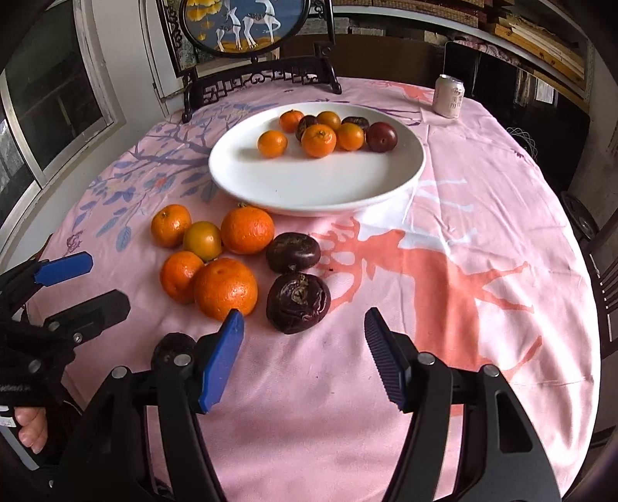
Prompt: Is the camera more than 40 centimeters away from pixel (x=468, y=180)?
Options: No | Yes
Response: No

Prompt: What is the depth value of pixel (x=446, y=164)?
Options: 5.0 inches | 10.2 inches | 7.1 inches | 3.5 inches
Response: 10.2 inches

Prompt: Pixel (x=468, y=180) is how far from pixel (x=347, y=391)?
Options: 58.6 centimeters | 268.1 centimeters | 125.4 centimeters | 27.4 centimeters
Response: 27.4 centimeters

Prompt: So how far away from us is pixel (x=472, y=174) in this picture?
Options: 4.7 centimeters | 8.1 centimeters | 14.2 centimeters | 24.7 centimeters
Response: 24.7 centimeters

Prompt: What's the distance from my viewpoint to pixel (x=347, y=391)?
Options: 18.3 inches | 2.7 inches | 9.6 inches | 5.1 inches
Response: 5.1 inches

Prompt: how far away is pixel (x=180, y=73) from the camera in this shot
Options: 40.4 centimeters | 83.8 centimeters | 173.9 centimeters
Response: 40.4 centimeters

